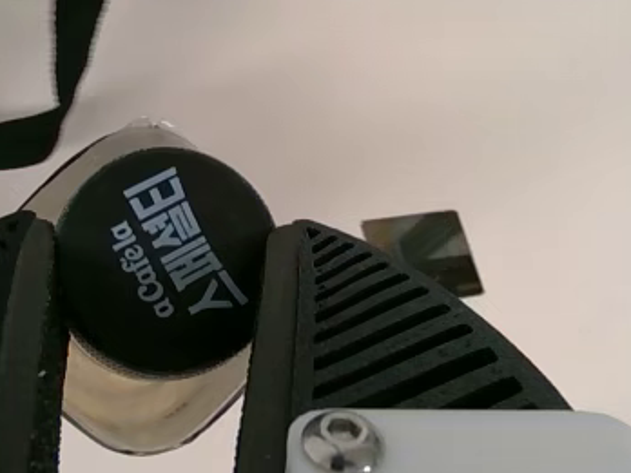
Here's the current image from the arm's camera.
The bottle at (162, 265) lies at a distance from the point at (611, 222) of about 401 mm.
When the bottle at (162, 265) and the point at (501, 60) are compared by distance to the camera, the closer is the bottle at (162, 265).
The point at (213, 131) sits 397 mm from the camera.
